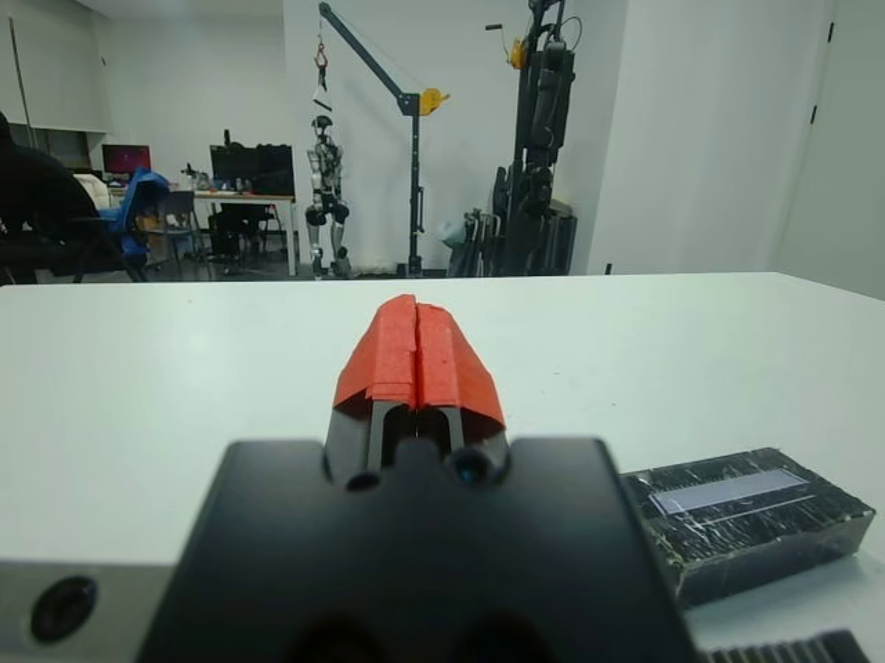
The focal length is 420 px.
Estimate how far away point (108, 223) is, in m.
1.96
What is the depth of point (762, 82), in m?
2.23
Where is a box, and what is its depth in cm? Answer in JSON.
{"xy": [741, 521], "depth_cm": 17.4}
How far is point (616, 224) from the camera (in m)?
2.48
